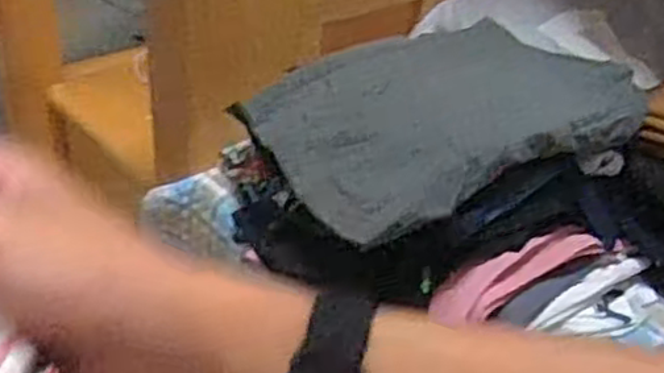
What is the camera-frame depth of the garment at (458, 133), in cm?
77.0
